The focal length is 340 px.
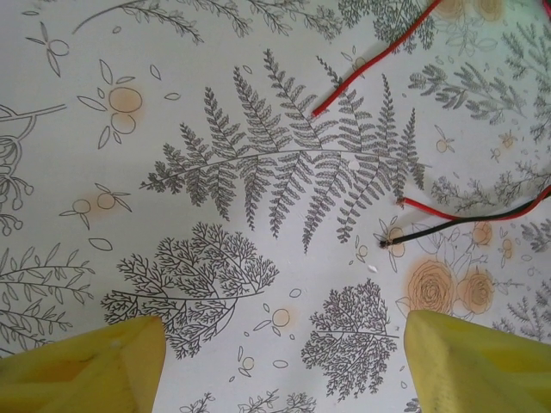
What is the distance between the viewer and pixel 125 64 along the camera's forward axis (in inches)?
5.57

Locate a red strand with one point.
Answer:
(379, 56)

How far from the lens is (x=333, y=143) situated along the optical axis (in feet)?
0.588

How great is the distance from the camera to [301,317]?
169 mm

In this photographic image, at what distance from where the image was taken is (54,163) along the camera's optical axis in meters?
0.130

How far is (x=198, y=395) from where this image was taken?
5.84 inches

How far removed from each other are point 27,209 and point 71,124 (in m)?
0.037

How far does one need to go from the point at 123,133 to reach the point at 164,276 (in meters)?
0.063

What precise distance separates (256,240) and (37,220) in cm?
9.0

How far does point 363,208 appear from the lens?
0.185m

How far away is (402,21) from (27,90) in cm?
19.8

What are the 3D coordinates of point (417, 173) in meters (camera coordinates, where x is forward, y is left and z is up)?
(0.201, -0.083, 0.020)

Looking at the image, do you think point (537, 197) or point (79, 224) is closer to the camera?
point (79, 224)

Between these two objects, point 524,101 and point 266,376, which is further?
point 524,101

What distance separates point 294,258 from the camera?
16.8 cm

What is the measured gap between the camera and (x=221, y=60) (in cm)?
15.8

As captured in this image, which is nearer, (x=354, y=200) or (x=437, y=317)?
(x=437, y=317)

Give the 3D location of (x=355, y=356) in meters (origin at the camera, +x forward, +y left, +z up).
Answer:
(0.180, -0.042, -0.081)
